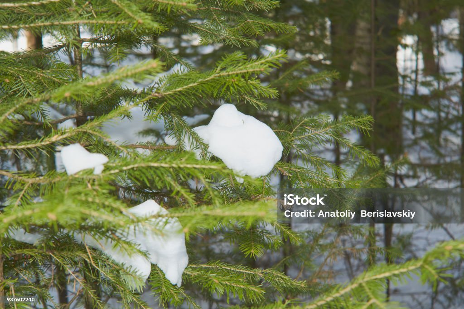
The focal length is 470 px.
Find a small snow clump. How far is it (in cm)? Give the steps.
Location: (239, 142)
Edge pixels: (166, 136), (281, 157)
Size in pixels = √((281 − 166)² + (157 − 136)²) = 117 px
Real size ≈ 14.0 cm
Distance = focal length × real size / size in pixels = 470 × 14.0 / 117 = 56.2 cm
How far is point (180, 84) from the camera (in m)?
0.523
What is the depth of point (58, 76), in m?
0.576
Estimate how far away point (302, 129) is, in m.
0.676
